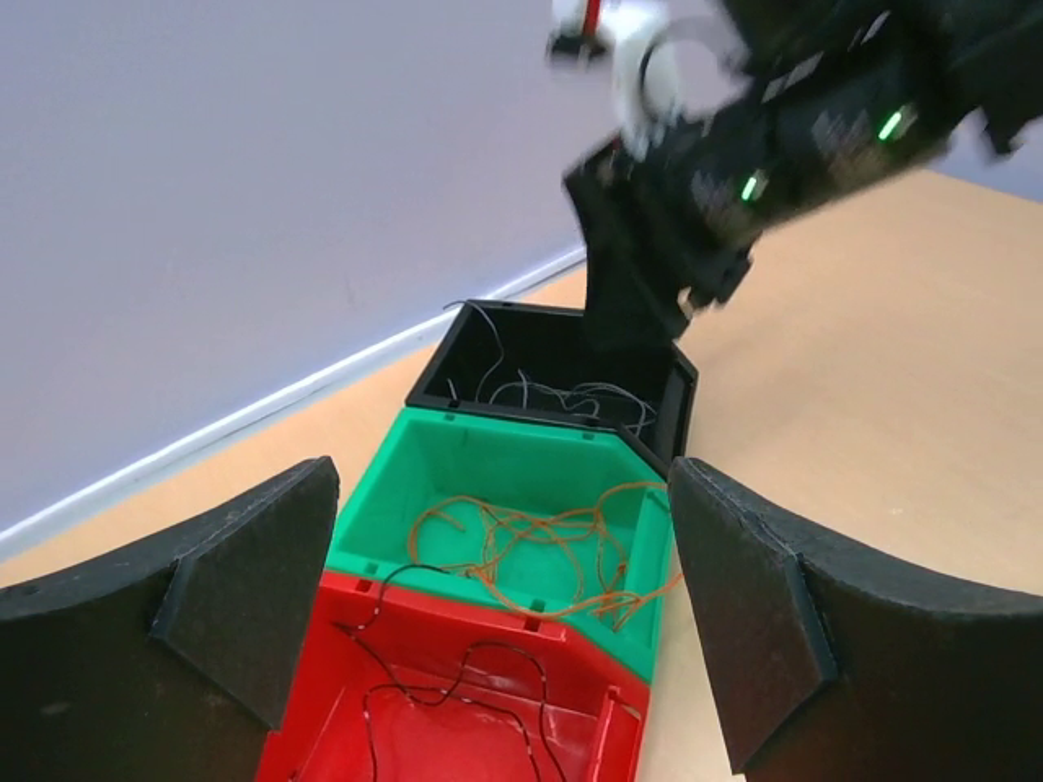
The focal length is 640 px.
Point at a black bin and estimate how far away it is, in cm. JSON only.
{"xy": [519, 362], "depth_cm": 49.9}
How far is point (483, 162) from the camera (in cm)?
56.5
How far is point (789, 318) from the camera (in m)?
0.561
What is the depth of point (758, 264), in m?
0.626
